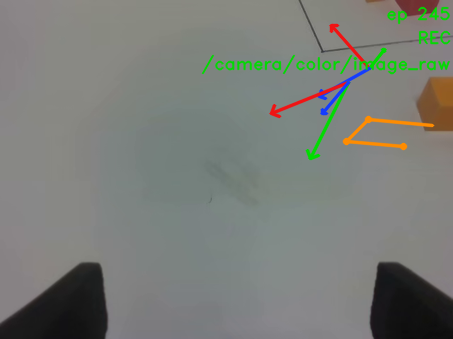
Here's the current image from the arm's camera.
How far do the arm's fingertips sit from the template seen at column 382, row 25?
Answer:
40.6 cm
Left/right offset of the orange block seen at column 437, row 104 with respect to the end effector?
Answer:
right: 19.0 cm
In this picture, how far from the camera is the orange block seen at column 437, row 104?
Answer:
32.1 cm
